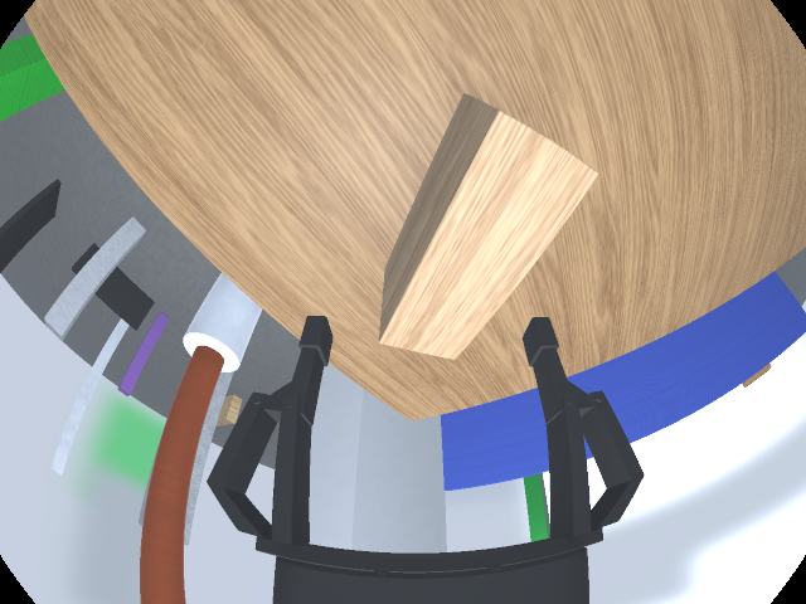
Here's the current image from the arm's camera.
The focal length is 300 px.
Estimate the distance between the fingertips and the point at (248, 222).
Options: 38.2 centimeters | 18.8 centimeters | 9.2 centimeters | 4.5 centimeters
18.8 centimeters
Is the block at (475, 228) left or right of the gripper, and by how much?
Options: right: 2.1 centimeters | left: 2.1 centimeters
right: 2.1 centimeters
How far do the arm's fingertips sit from the point at (568, 96)?
Options: 37.3 centimeters | 148.7 centimeters | 18.6 centimeters | 74.4 centimeters
18.6 centimeters
what's the forward distance to the block at (475, 228) from the fingertips along the tool axis
Options: 1.9 centimeters | 0.6 centimeters | 1.0 centimeters | 3.4 centimeters
3.4 centimeters
Compute the depth of the point at (384, 136) in camera coordinates.
Options: 38.6 centimeters | 18.0 centimeters | 8.4 centimeters
18.0 centimeters
how much do we shift the wrist sideways to center the fingers on the point at (384, 136)
Options: left: 2.8 centimeters | right: 2.8 centimeters
left: 2.8 centimeters
